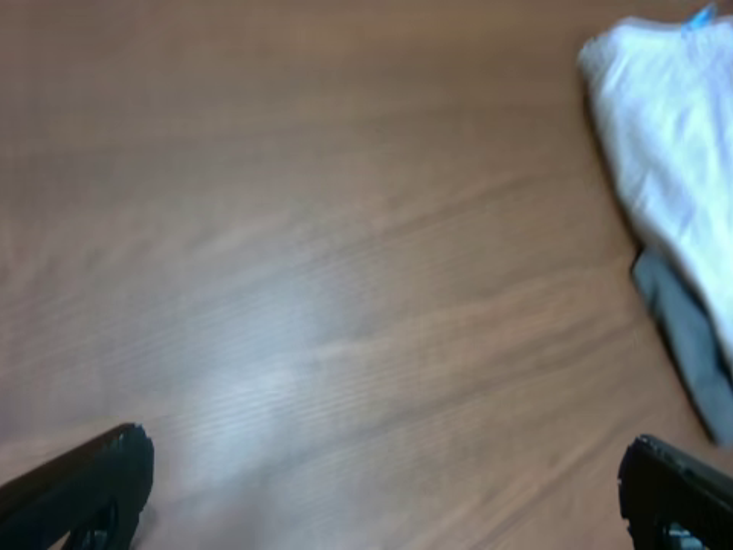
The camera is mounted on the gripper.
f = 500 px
Q: distance between the spot at pixel (275,376) and the spot at pixel (425,382)?
(a) 232 millimetres
(b) 409 millimetres
(c) 132 millimetres
(c)

In three-dimensional space, how far apart are the spot at pixel (100,526) and the spot at pixel (11,133)?
(a) 260 millimetres
(b) 164 millimetres
(c) 412 millimetres
(c)

Looking at this photo, what's the depth of the spot at pixel (530,482)?
(a) 441 millimetres
(b) 232 millimetres
(a)

Tell me the distance from the viewpoint to the spot at pixel (425,382).
(a) 265 millimetres
(b) 439 millimetres
(b)

I'm trying to tell which is farther from the camera, the spot at pixel (100,526) or the spot at pixel (206,138).
(a) the spot at pixel (206,138)
(b) the spot at pixel (100,526)
(a)

